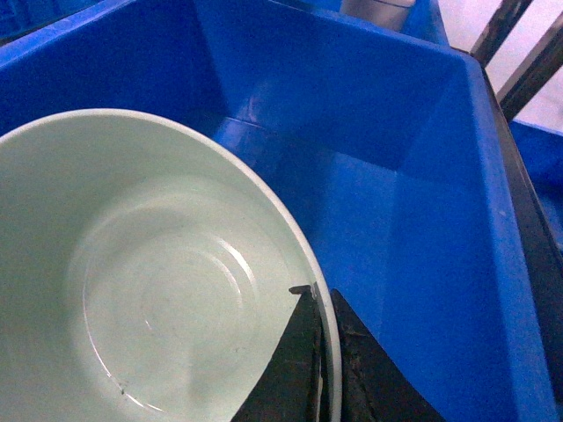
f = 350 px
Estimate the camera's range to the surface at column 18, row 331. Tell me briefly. Looks like 5 in.
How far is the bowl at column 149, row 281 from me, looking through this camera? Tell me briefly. The camera is 5 in from the bowl at column 149, row 281.
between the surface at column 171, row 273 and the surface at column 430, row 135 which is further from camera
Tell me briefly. My answer is the surface at column 430, row 135.
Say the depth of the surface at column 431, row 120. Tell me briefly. About 16 in.
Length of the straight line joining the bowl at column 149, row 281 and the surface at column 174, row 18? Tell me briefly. ~14 in
